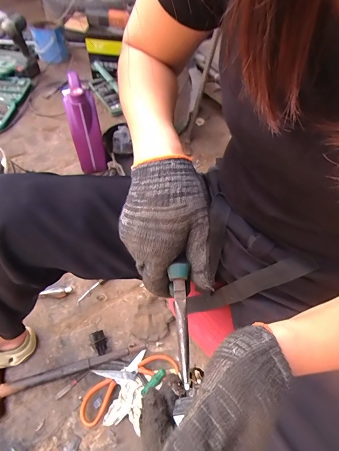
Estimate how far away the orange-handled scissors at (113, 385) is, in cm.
63.4
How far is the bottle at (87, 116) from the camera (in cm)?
92.5
